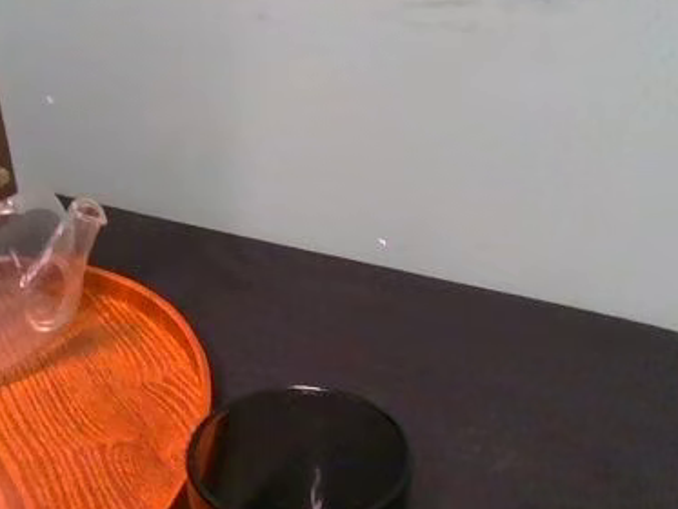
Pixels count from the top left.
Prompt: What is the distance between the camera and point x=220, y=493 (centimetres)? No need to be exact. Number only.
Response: 23

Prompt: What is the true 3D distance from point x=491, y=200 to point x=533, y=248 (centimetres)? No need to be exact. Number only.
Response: 4

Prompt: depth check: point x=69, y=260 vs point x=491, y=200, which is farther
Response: point x=491, y=200

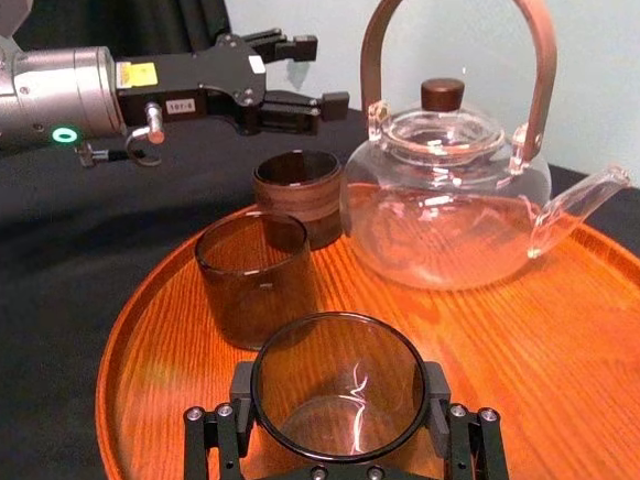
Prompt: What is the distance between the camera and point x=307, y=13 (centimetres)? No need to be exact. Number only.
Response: 69

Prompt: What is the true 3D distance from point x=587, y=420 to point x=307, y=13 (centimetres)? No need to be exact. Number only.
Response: 68

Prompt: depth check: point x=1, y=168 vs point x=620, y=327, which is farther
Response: point x=1, y=168

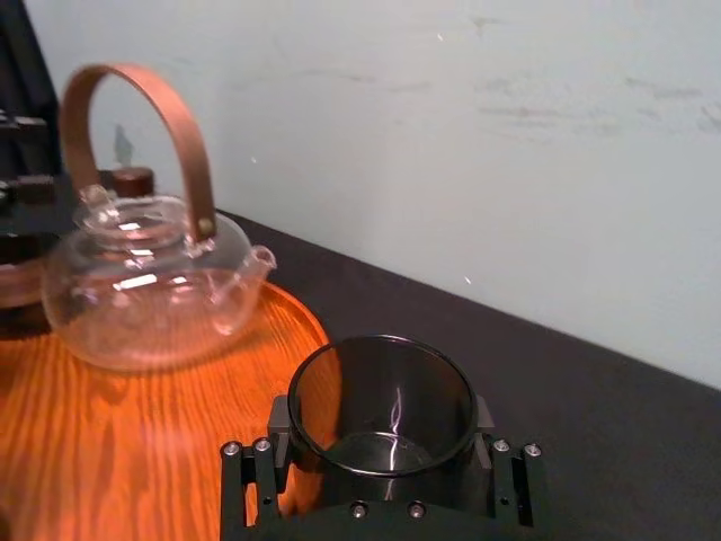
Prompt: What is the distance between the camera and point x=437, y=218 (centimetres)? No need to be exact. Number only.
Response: 41

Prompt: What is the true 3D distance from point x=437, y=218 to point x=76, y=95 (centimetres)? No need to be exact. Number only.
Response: 29

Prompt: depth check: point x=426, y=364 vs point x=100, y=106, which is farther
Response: point x=100, y=106

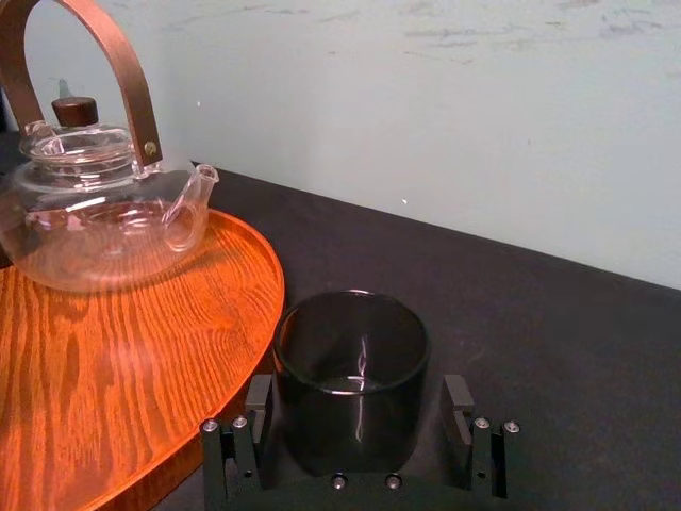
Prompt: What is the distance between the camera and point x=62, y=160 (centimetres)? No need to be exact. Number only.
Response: 28

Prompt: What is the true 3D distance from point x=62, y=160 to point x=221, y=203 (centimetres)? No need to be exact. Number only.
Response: 19

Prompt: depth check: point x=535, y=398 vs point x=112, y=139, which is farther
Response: point x=112, y=139

